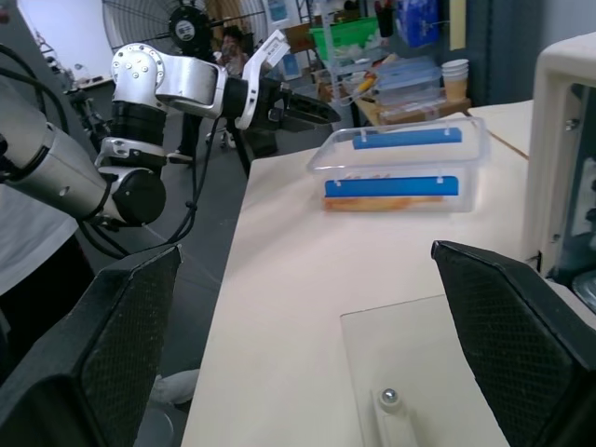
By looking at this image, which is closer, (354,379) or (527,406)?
(527,406)

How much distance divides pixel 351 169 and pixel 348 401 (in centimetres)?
25.8

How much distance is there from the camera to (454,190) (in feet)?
1.259

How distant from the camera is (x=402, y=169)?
1.328 ft

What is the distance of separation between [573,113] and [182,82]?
0.344 m

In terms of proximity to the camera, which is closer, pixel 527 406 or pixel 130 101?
pixel 527 406

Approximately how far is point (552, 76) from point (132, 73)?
0.369 metres

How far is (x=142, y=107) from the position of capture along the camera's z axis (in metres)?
0.392

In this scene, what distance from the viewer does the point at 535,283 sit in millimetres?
69

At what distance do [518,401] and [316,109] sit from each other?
0.429 metres

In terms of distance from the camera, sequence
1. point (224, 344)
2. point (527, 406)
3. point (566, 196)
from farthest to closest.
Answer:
point (224, 344) > point (566, 196) > point (527, 406)

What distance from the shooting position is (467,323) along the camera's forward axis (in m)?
0.084

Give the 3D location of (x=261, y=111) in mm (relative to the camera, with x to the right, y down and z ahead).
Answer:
(-36, -131, 435)

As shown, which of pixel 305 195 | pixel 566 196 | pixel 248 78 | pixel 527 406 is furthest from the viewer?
pixel 305 195

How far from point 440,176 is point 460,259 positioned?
326 mm

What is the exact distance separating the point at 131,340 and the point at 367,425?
209mm

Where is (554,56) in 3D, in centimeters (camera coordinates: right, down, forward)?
(14.3, -9.0, 19.6)

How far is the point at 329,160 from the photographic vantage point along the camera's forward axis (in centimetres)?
51.2

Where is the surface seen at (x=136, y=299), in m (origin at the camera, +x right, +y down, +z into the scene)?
(-0.031, 0.015, 0.072)

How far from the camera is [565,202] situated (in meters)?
0.236

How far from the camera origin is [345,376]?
0.871 ft

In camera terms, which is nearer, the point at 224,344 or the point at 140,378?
the point at 140,378

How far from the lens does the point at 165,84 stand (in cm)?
39.1
